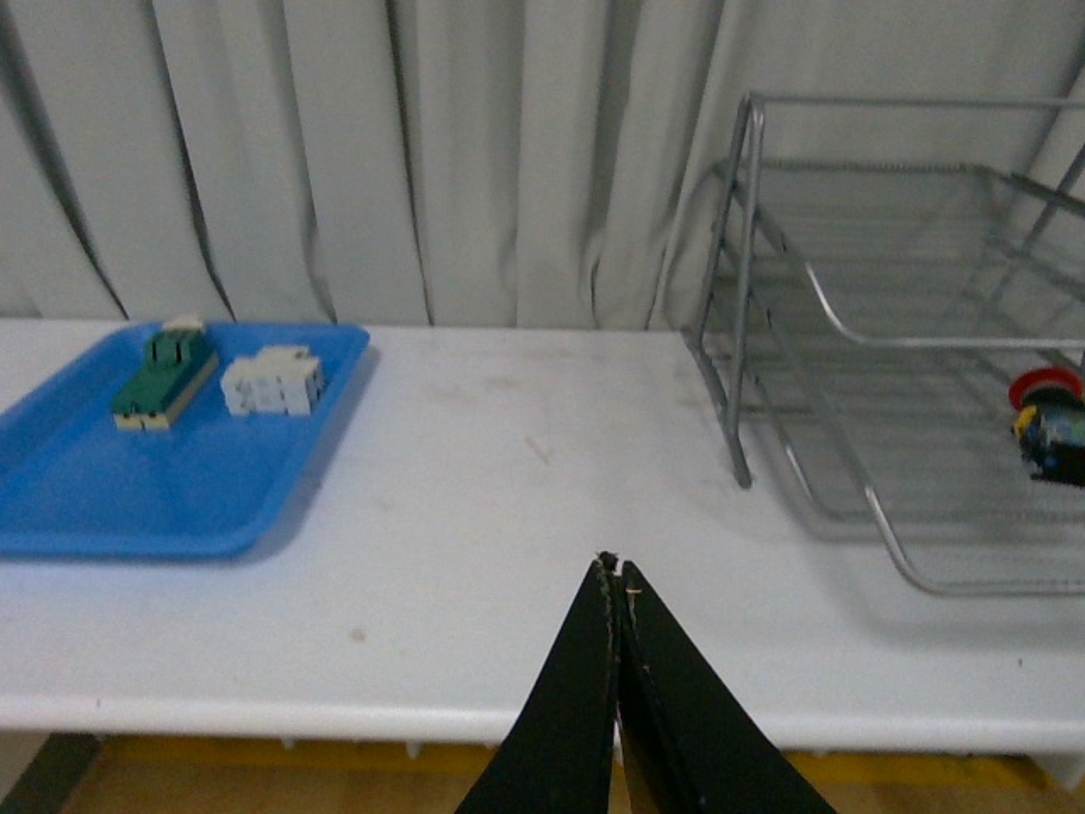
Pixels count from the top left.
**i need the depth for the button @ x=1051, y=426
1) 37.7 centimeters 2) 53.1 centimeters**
1

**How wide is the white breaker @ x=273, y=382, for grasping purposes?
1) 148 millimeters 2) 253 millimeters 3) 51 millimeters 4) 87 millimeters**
4

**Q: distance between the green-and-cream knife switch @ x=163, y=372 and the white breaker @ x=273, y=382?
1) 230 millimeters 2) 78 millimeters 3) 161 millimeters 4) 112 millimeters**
4

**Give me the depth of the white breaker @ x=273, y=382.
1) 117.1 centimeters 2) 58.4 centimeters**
2

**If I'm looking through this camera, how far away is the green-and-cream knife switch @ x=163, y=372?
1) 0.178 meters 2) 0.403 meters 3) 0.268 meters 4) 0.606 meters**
4

